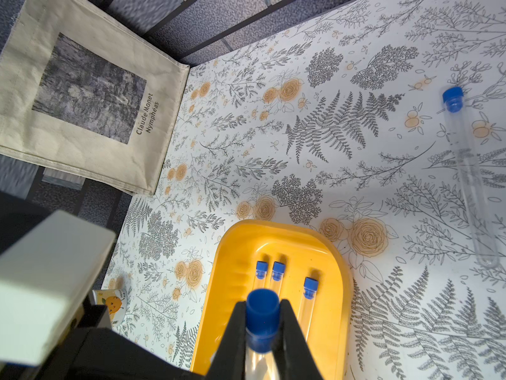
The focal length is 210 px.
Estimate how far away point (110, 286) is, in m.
0.541
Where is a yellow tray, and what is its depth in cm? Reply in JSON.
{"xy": [255, 240], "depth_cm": 29.1}
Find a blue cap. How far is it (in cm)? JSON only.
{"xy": [261, 301], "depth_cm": 8.6}
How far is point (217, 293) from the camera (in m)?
0.265
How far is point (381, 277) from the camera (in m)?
0.218
